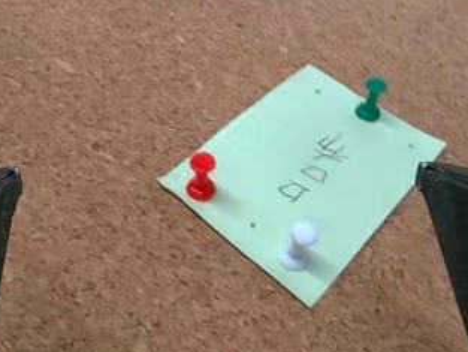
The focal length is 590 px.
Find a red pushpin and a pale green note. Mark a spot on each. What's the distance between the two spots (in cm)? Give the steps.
Red pushpin: at (201, 187), depth: about 15.8 cm
Pale green note: at (296, 158), depth: about 17.0 cm
Gap in the image plane: about 2.9 cm
Depth gap = 17.0 - 15.8 = 1.2 cm
Distance = sqrt(gap in the image plane^2 + depth gap^2) = sqrt(2.9^2 + 1.2^2) = 3.1 cm
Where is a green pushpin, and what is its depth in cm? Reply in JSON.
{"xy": [367, 110], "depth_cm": 18.2}
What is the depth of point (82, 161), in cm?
16.2
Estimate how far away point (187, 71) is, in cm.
19.2
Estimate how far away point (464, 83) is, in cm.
20.1
